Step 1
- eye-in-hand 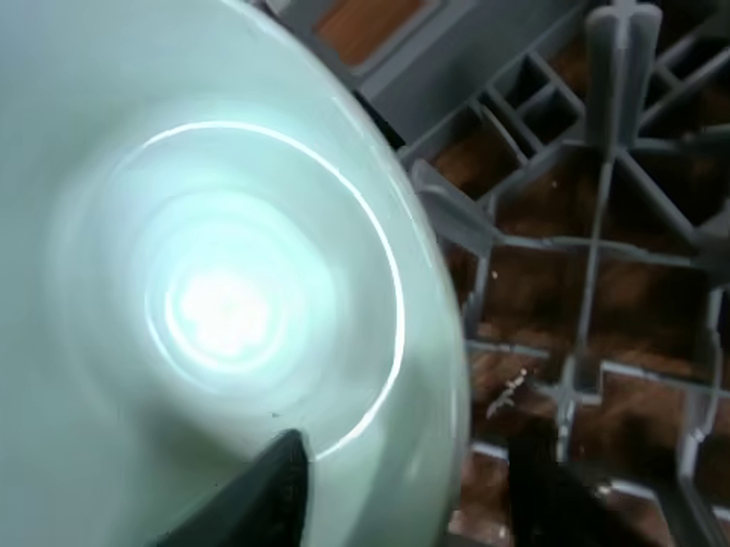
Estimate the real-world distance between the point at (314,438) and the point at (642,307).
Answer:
4.5 in.
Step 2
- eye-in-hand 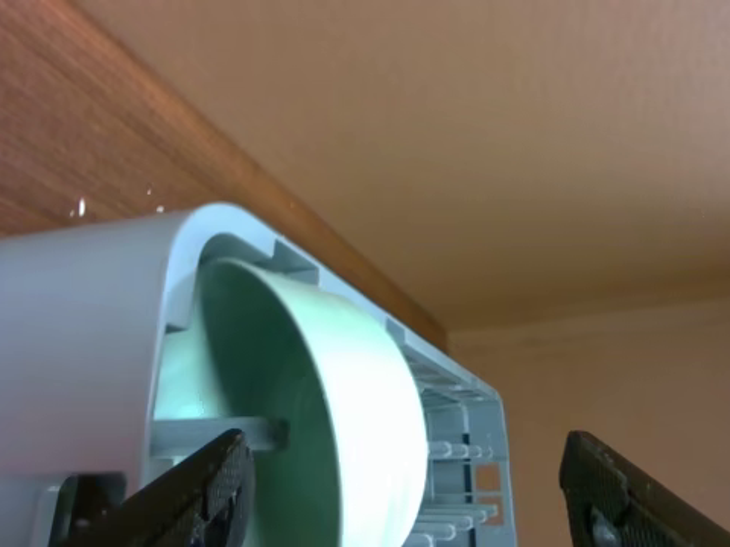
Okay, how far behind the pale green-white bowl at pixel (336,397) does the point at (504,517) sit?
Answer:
14.9 in.
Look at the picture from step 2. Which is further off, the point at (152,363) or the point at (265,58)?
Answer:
The point at (265,58).
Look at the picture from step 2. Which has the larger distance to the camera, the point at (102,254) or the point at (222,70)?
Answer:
The point at (222,70).
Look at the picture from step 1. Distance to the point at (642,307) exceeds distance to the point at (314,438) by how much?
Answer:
1.5 in.
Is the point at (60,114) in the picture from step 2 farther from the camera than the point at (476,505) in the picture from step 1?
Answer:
Yes.
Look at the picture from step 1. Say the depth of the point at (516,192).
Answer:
7.0 in.
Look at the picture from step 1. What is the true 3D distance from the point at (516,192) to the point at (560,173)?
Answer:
0.7 in.
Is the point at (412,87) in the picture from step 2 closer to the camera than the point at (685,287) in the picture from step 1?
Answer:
No.
